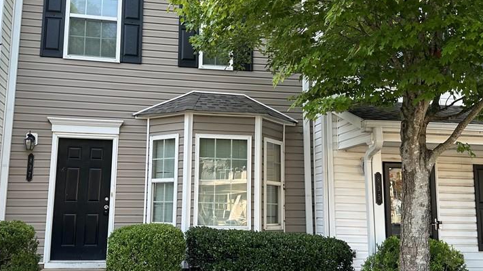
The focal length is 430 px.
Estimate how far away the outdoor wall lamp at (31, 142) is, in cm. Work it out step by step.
Edge pixels: (30, 130), (30, 151)
Physical size ≈ 34.5 cm
Size in pixels = 151 - 130 = 21 px
Depth = focal length · physical size / size in pixels = 430 · 34.5 / 21 = 706.4 cm
